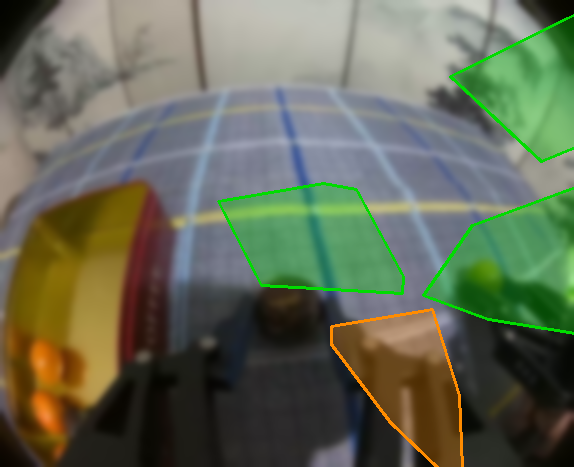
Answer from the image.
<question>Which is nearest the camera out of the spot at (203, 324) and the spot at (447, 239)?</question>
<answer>the spot at (203, 324)</answer>
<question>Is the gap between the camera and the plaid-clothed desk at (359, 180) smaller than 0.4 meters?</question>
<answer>yes</answer>
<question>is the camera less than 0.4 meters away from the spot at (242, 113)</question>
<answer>yes</answer>
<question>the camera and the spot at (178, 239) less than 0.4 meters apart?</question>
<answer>yes</answer>
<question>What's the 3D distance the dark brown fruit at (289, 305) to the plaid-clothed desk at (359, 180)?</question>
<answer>about 0.15 meters</answer>
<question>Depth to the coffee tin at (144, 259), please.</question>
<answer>about 0.11 meters</answer>
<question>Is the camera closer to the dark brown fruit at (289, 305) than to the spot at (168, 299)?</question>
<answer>yes</answer>
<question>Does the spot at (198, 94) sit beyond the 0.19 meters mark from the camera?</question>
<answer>yes</answer>
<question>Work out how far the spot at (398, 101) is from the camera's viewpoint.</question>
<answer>about 0.38 meters</answer>
